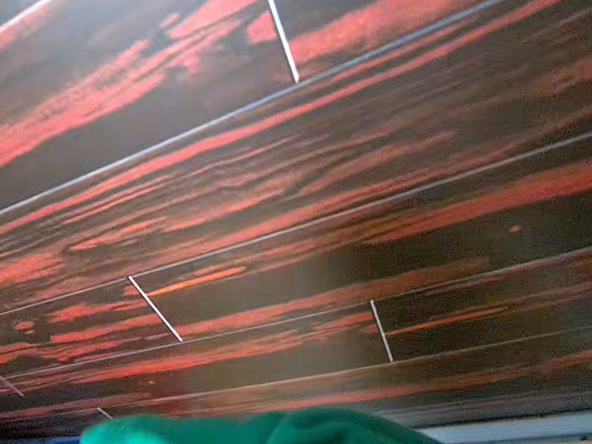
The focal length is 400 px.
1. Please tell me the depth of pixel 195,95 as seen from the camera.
Approximately 289 mm
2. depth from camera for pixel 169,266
Approximately 387 mm
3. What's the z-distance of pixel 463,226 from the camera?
Approximately 363 mm
